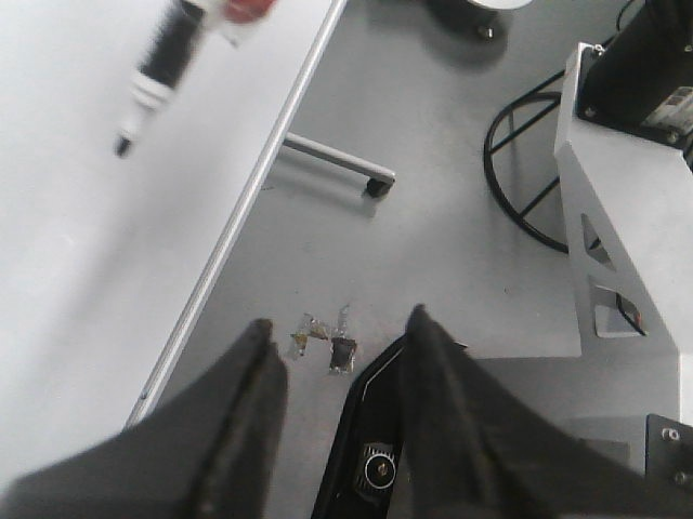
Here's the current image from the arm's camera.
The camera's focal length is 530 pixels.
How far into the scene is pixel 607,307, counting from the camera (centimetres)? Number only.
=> 51.7
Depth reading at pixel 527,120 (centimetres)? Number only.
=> 135.5
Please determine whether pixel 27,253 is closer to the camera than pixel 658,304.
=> yes
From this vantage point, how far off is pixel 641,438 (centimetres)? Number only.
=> 33.2
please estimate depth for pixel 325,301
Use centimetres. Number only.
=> 107.4
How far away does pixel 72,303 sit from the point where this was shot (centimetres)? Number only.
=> 31.4
